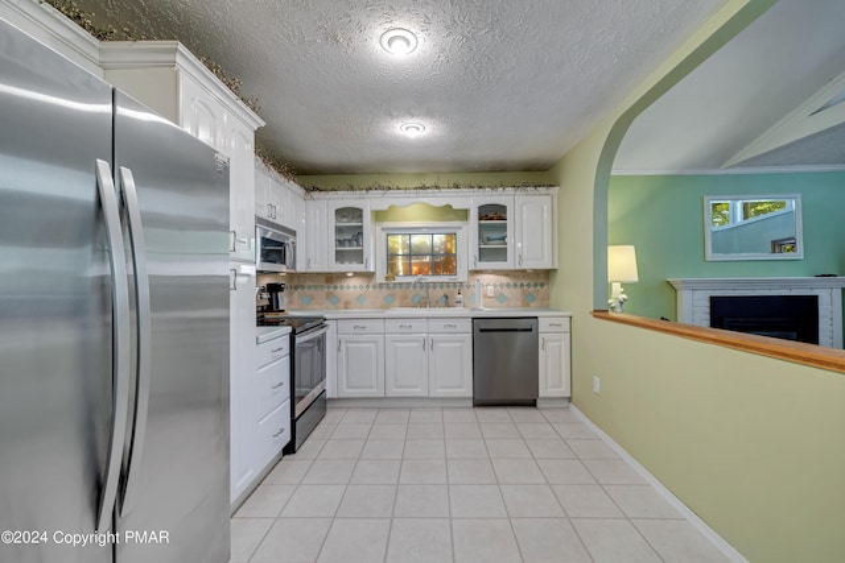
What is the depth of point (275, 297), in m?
3.234
